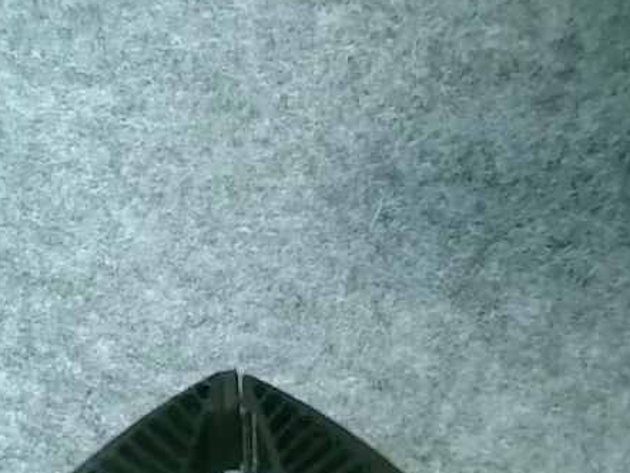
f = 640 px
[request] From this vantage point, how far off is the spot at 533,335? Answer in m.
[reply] 0.179 m
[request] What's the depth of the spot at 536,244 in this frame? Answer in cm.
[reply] 17.5 cm
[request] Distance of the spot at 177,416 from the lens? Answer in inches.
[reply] 4.5 in
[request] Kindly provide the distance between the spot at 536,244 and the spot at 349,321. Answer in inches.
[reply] 2.1 in
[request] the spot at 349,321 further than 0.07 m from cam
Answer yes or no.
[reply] yes
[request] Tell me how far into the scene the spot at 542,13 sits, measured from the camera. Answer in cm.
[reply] 16.3 cm
